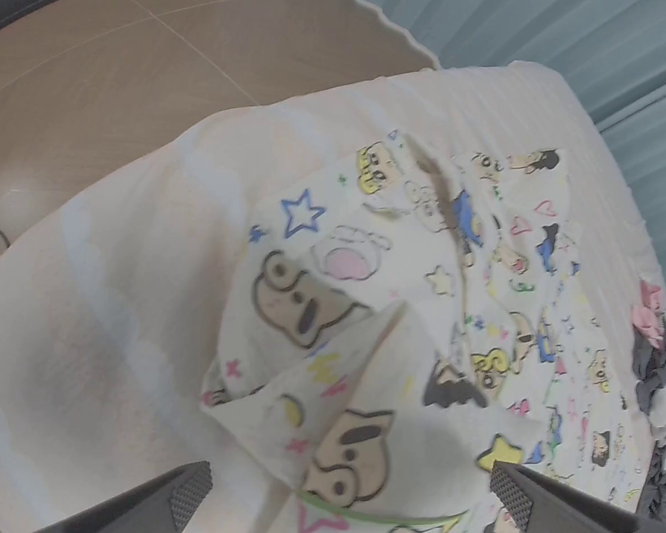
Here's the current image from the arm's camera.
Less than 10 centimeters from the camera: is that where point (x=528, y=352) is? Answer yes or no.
No

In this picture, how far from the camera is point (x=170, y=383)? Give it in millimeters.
Looks like 106 millimeters.

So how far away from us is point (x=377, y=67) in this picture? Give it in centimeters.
It's roughly 108.6 centimeters from the lens.

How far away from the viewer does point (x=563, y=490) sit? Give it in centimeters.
Point (x=563, y=490) sits about 4.7 centimeters away.

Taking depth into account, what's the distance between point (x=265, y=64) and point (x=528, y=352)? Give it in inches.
Around 39.8 inches.

